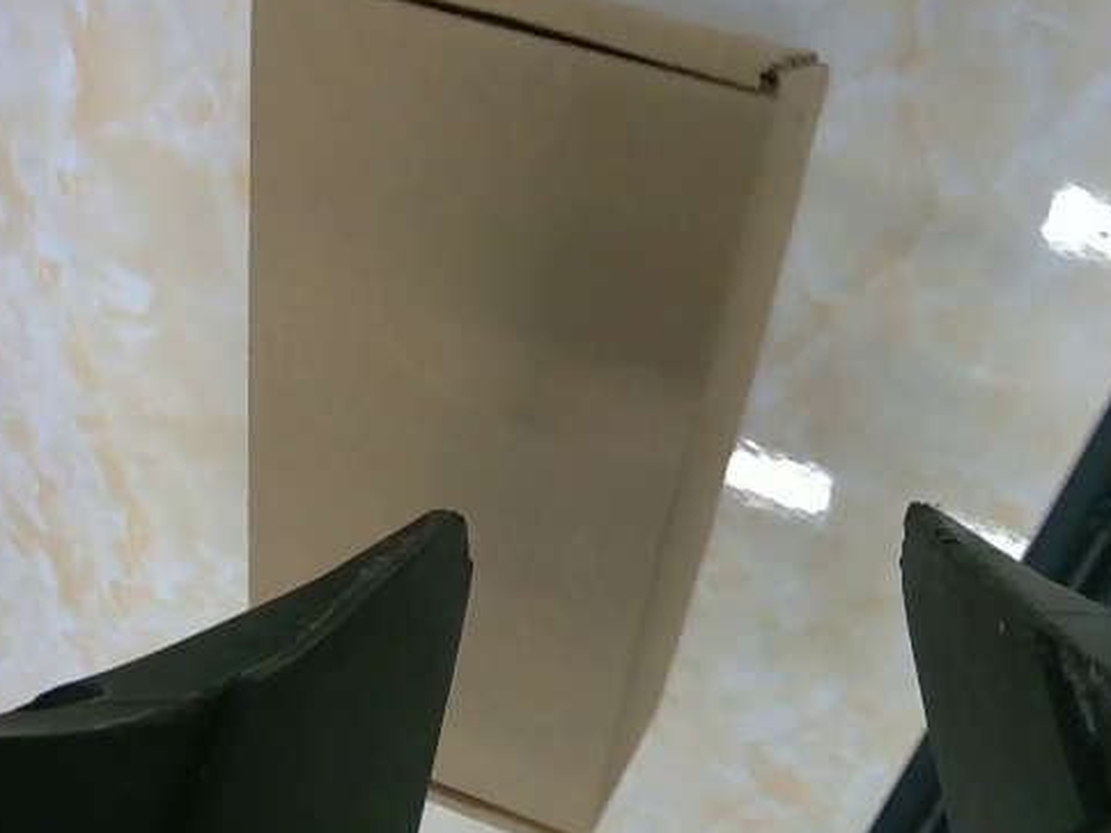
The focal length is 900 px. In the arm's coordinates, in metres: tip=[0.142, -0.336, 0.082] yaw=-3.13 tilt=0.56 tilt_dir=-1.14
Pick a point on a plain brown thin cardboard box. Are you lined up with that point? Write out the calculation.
Plain brown thin cardboard box: at (522, 187)
Spot straight below the gripper: (737, 433)
Error right in the picture ≈ -0.029 m
Error up in the picture ≈ 0.053 m
Picture right, in the arm's axes = (cos(yaw), sin(yaw)) = (cos(-3.13), sin(-3.13)) = (-1.000, -0.012)
Picture up, in the arm's axes = (-sin(yaw), cos(yaw)) = (0.012, -1.000)
Move = error right * picture right + error up * picture up = -0.029 * (-1.000, -0.012) + 0.053 * (0.012, -1.000) = (0.030, -0.053) m
Goal = tip + move = (0.142, -0.336) + (0.030, -0.053) = (0.172, -0.389) m
Distance to move = sqrt(0.030^2 + (-0.053)^2) = 0.061 m
Lined up (within 0.02 m)? 0.061 >= 0.02, so no
